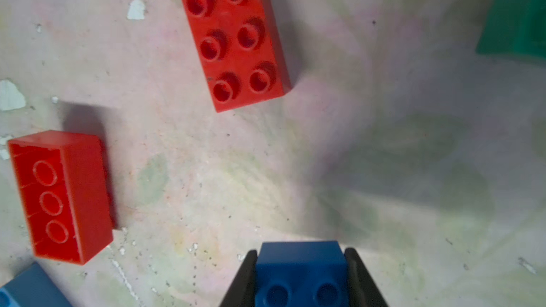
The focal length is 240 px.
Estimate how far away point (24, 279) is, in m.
0.162
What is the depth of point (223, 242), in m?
0.144
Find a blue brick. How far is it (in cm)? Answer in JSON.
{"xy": [300, 297], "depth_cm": 7.7}
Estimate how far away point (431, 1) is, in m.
0.101
